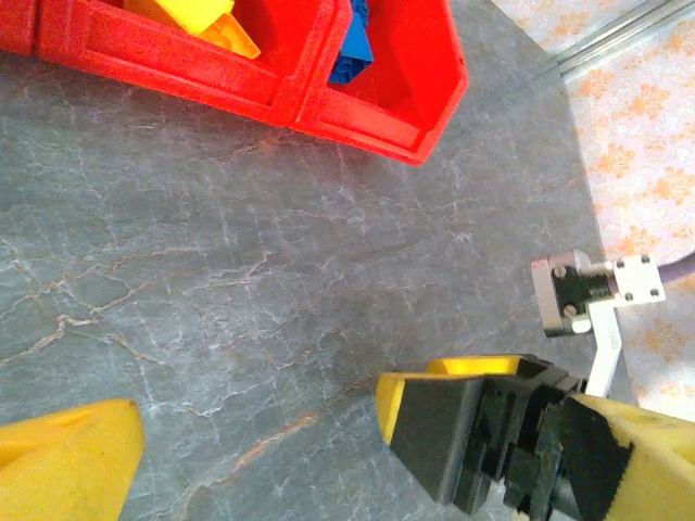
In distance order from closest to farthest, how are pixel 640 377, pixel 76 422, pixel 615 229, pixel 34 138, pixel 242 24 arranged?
pixel 76 422, pixel 34 138, pixel 242 24, pixel 640 377, pixel 615 229

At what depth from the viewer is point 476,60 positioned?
1.651 ft

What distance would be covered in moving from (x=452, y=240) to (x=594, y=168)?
1.540 feet

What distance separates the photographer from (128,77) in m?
0.190

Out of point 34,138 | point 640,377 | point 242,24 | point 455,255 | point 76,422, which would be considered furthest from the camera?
point 640,377

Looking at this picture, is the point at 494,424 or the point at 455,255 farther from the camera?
the point at 455,255

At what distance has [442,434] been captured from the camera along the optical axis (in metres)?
0.192

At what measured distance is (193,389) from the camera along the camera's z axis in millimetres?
205

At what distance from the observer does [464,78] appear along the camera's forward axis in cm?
29.5

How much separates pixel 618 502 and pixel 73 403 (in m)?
0.187

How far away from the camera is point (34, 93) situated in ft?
0.625

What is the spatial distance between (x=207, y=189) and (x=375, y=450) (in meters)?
0.187

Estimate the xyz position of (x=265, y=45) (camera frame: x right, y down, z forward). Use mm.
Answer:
(-45, -126, 247)

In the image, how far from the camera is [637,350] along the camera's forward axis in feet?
2.013

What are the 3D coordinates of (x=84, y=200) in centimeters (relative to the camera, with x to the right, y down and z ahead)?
(-11.8, -2.8, 19.3)

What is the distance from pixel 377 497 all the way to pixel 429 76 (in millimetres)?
287

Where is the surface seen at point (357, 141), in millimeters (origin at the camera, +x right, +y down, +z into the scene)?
(10, -79, 280)

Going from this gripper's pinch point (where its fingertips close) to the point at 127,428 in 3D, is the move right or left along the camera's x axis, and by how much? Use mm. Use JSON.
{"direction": "left", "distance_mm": 47}

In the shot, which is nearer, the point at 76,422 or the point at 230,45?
the point at 76,422

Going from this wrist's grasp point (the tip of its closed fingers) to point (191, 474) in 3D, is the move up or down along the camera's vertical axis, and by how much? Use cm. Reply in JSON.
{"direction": "down", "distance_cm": 6.3}

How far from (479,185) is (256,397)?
12.47 inches

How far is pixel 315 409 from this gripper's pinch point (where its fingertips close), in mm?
161

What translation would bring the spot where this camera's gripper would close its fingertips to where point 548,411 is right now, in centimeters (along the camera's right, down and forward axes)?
(8.4, 2.7, 8.1)

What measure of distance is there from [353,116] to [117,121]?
0.133m

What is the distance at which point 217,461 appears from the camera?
0.203 meters

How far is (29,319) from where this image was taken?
170 mm

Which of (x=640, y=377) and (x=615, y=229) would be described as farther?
(x=615, y=229)
